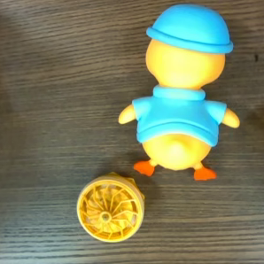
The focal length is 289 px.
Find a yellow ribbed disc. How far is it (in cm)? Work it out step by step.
Pixel: (110, 210)
Edge pixels: (93, 180), (128, 237)
Size in the image = √((128 - 93)² + (237 - 180)²) = 67 px
Real size ≈ 5.1 cm
Distance = focal length × real size / size in the image = 289 × 5.1 / 67 = 22.0 cm
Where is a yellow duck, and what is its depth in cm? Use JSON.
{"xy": [180, 115], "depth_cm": 17.7}
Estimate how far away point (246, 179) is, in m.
0.222
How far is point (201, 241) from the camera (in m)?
0.236
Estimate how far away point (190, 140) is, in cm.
17.7
